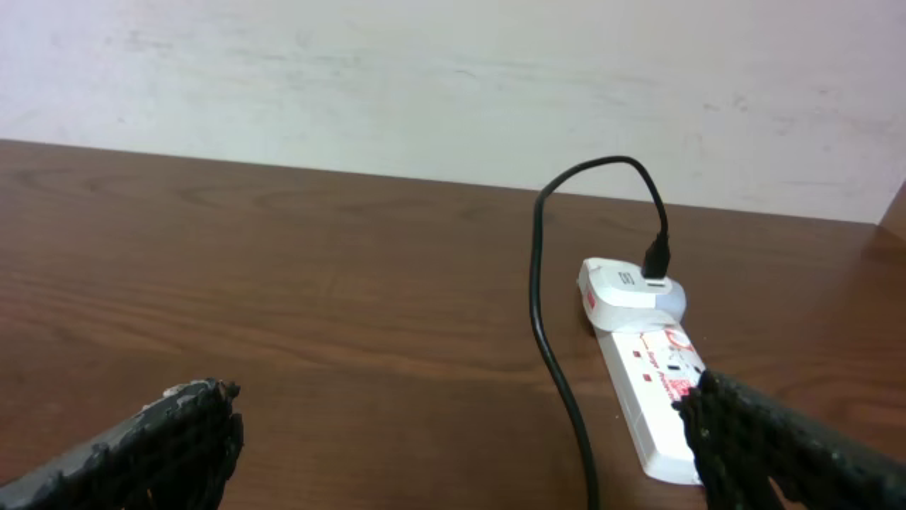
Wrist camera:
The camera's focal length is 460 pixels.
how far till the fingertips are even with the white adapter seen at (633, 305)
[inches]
Roughly 8 in
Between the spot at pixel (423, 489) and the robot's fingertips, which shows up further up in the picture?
The robot's fingertips
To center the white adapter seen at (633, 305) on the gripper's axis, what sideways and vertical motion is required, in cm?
Right by 13 cm, down by 10 cm
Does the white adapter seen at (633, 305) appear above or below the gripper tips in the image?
Above
